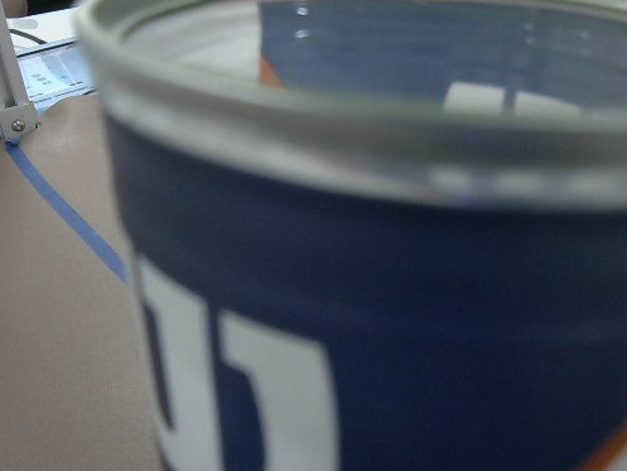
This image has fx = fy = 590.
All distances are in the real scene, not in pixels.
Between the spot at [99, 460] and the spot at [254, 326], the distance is 137mm.
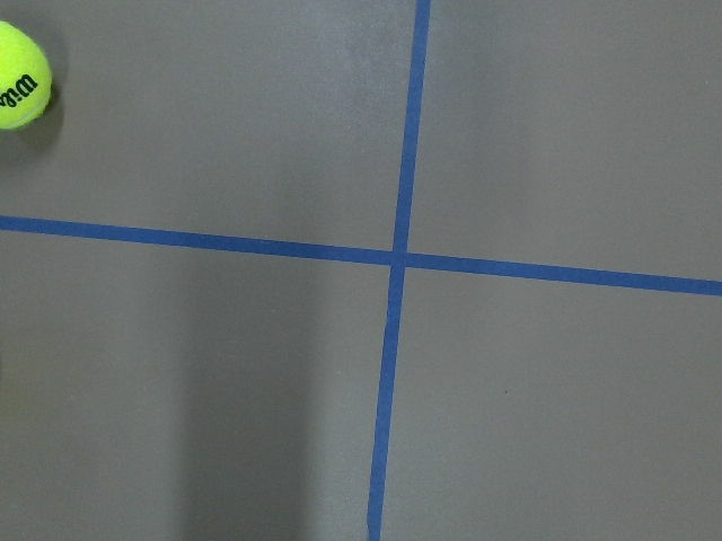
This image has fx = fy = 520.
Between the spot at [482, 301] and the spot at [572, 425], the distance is 106mm.
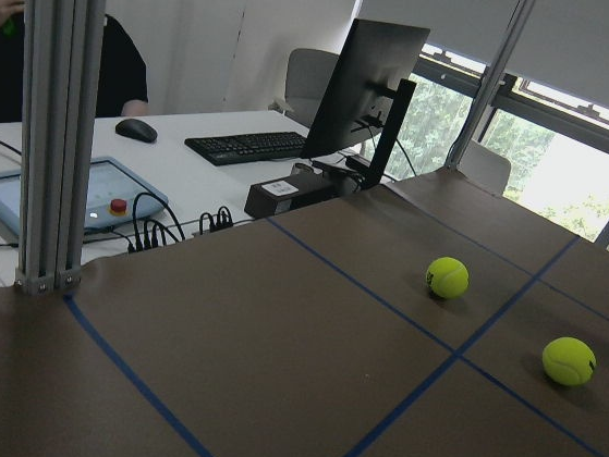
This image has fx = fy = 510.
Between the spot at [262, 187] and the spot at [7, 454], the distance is 756mm.
